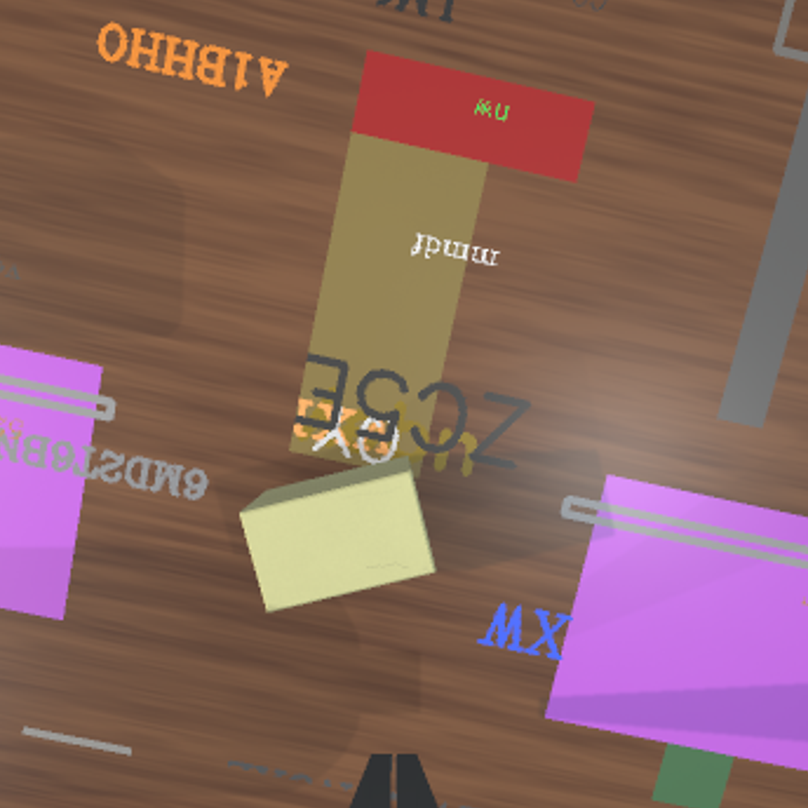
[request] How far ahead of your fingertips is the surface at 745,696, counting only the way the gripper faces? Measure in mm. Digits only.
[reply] 24
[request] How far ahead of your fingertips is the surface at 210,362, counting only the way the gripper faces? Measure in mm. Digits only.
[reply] 24
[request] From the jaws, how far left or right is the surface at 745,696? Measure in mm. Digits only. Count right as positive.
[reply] +88
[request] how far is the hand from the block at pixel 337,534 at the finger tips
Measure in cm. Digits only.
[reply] 5.2
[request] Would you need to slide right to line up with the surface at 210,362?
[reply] no
